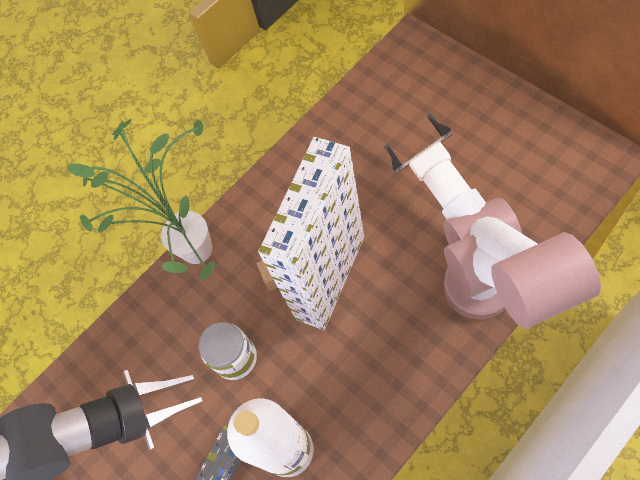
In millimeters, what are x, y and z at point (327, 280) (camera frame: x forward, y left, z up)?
(1073, -13, -68)

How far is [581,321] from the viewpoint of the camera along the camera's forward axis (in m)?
1.879

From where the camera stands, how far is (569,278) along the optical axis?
0.786 metres

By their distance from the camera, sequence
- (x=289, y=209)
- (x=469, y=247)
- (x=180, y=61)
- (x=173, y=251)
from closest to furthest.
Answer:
(x=289, y=209)
(x=469, y=247)
(x=173, y=251)
(x=180, y=61)

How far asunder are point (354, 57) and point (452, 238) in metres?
1.451

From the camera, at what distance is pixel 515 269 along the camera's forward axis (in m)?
0.798

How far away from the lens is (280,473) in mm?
1004

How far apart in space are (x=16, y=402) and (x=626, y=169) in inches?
48.38

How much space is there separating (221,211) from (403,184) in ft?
1.215

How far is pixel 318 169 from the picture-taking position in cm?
93.6

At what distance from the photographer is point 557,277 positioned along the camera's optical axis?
0.785m

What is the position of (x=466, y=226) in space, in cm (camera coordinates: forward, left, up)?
(106.3, -24.3, 2.2)

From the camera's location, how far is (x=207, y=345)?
42.47 inches

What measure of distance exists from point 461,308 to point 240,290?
16.27 inches

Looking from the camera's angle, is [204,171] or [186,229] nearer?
[186,229]

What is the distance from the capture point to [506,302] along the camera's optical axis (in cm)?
85.2

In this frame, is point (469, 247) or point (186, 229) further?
point (186, 229)
